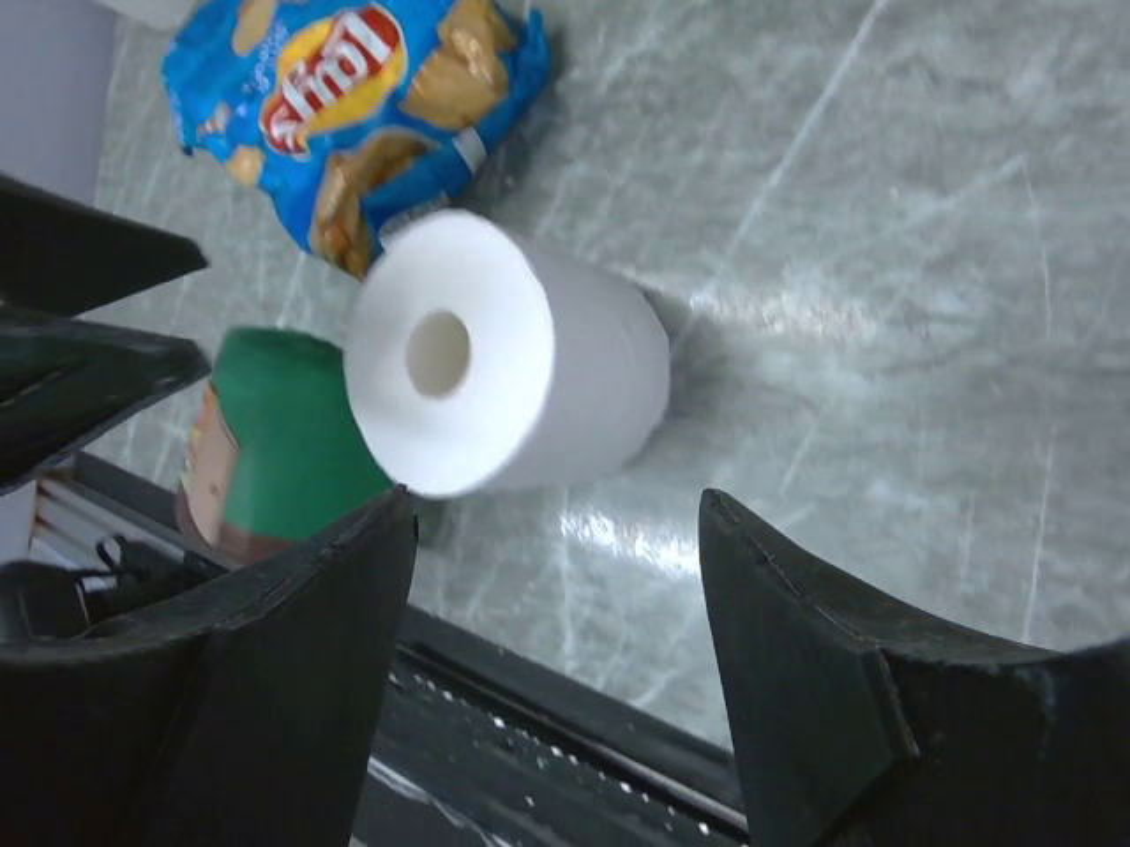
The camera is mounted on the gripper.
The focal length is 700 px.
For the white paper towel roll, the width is 143mm.
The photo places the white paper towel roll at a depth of 258mm.
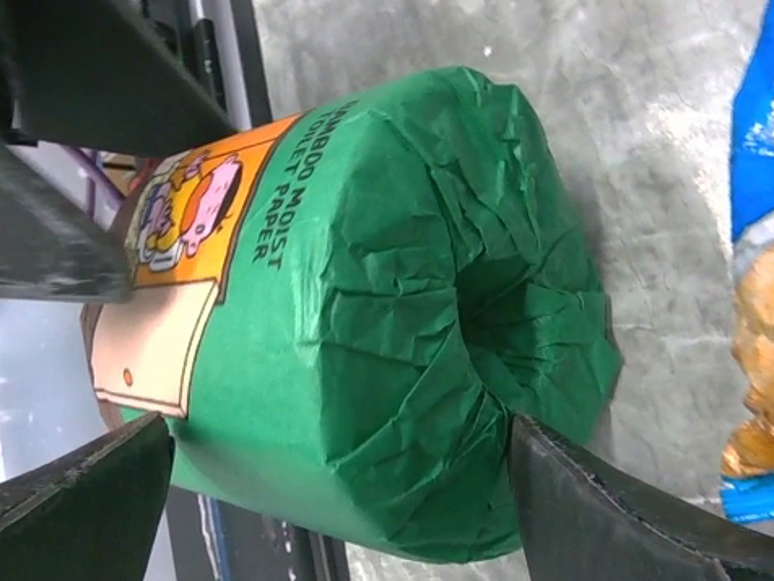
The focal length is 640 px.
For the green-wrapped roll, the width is 112mm.
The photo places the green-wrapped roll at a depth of 114mm.
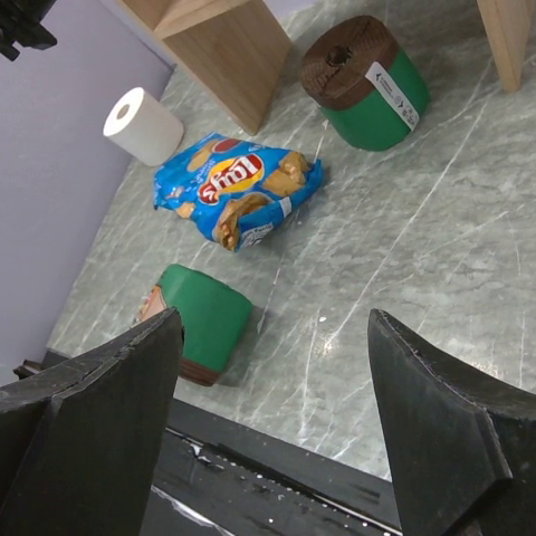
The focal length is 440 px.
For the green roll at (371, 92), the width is 108mm.
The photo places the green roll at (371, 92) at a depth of 467mm.
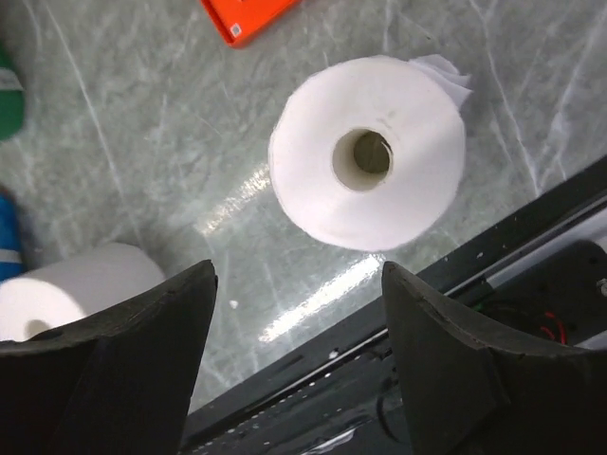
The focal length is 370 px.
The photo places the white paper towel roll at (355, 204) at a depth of 218mm.
